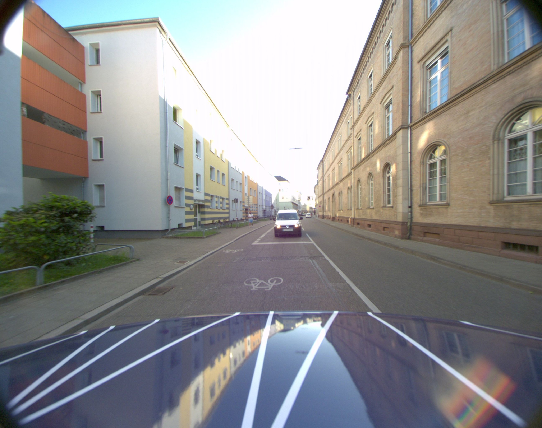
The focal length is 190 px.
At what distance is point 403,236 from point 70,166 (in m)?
18.2

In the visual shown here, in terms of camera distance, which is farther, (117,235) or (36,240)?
(117,235)

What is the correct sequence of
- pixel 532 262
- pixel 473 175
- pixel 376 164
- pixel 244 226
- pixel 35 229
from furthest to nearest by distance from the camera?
pixel 244 226 > pixel 376 164 > pixel 473 175 > pixel 532 262 > pixel 35 229

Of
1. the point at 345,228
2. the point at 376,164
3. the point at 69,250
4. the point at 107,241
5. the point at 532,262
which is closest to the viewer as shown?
the point at 69,250

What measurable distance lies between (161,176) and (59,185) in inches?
245

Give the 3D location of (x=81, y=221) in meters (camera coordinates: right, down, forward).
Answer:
(-5.29, 0.15, 5.28)

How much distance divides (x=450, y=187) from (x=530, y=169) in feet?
7.26

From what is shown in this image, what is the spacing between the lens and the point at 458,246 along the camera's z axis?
289 inches

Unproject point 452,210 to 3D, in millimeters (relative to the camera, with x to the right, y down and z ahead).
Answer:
(7281, -221, 7670)

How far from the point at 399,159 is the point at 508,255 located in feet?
19.8

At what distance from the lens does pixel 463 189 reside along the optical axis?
284 inches

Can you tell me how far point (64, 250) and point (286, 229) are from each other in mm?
9406

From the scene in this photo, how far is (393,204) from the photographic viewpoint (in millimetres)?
11169

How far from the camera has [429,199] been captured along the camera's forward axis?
908cm

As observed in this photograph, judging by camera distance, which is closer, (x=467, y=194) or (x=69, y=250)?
(x=69, y=250)

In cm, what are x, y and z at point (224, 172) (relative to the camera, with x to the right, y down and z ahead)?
(-546, -500, 2202)

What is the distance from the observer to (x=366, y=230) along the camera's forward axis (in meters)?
15.4

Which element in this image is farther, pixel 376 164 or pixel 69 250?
pixel 376 164

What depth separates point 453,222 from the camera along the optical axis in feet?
25.0

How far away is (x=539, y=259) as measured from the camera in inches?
205

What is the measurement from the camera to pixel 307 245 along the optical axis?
9.70 m

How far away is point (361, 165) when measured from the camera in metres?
16.8

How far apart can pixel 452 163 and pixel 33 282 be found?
42.7 feet
